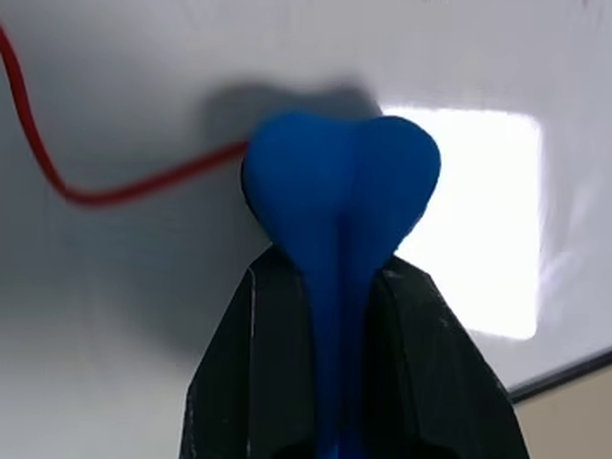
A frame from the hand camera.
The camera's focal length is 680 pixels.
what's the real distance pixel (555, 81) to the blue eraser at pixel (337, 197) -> 57 millimetres
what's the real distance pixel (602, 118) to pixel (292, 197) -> 77 millimetres
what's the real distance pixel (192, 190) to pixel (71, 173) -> 22 millimetres
